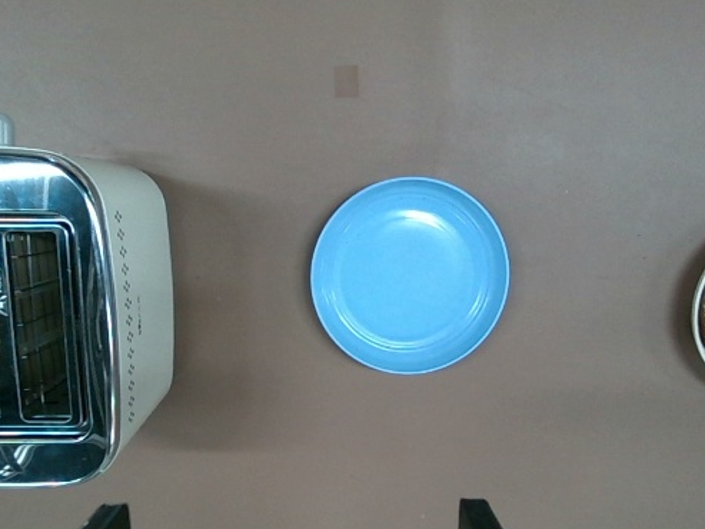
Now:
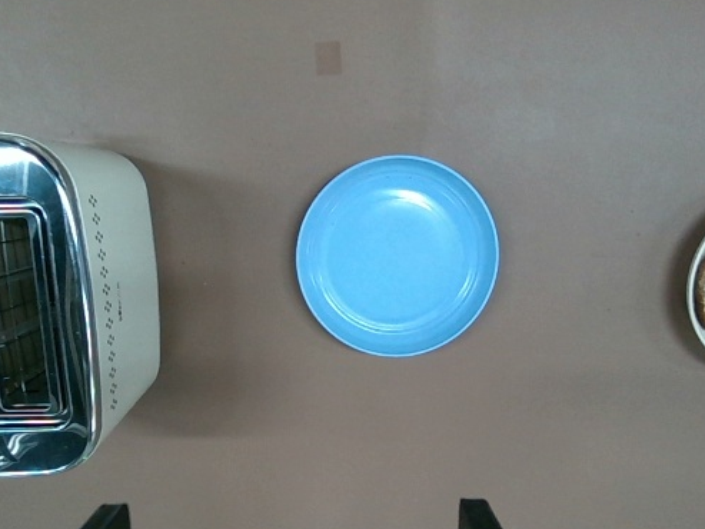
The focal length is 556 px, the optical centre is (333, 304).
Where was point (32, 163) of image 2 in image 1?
[63, 179]
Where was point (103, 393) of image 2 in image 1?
[122, 406]
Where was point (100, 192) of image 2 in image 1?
[125, 208]
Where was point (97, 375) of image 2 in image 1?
[118, 388]
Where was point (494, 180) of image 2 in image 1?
[505, 203]
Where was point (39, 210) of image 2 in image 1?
[67, 225]
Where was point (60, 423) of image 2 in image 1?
[80, 435]
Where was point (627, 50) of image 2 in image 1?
[635, 80]
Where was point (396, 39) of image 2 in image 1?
[413, 64]
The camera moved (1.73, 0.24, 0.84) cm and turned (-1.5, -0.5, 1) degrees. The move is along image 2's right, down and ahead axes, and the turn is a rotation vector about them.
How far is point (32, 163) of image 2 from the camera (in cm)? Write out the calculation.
Match in image 1: (63, 179)
Lens distortion: small
Without the rotation = (63, 179) rotated by (1.5, 0.5, -1) degrees = (65, 169)
Disparity in x = 65 - 32 = 33 px
Pixels from centre = 65 - 333 = -268 px
Depth = (focal length × move right - pixels from centre × move ahead) / disparity = (556 × 1.73 - (-268) × 0.84) / 33 = (961.88 - (-225.12)) / 33 = 1187 / 33 = 36.0 cm
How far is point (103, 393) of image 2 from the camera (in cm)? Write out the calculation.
Match in image 1: (122, 406)
Lens distortion: small
Without the rotation = (122, 406) rotated by (1.5, 0.5, -1) degrees = (130, 394)
Disparity in x = 130 - 103 = 27 px
Pixels from centre = 130 - 333 = -203 px
Depth = (focal length × move right - pixels from centre × move ahead) / disparity = (556 × 1.73 - (-203) × 0.84) / 27 = (961.88 - (-170.52)) / 27 = 1132.4 / 27 = 41.9 cm
